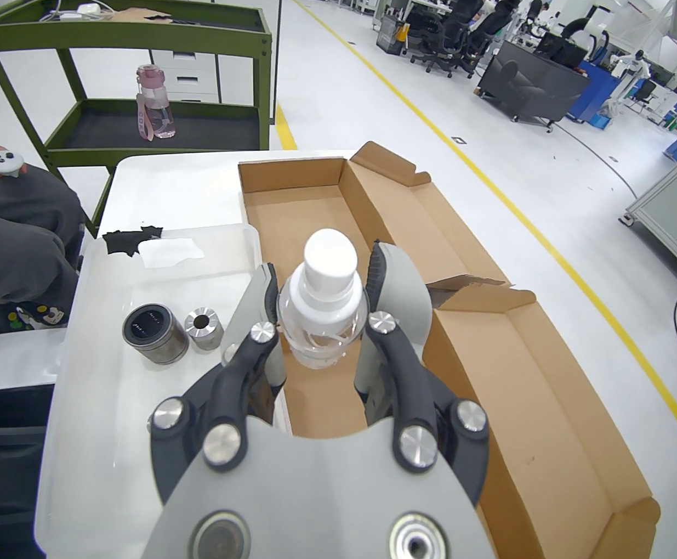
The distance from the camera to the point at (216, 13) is 738 mm.
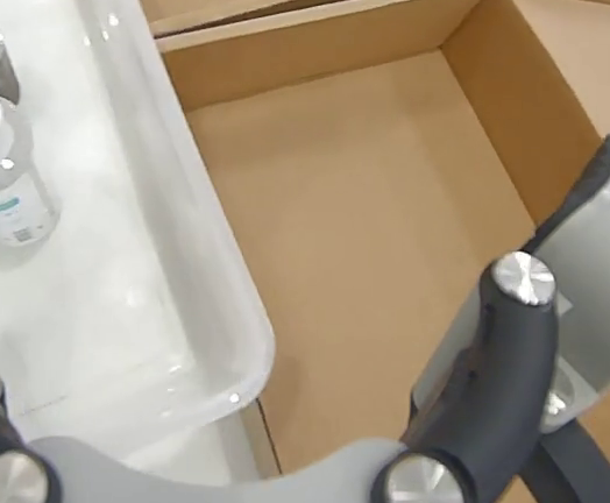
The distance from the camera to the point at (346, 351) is 307 mm.
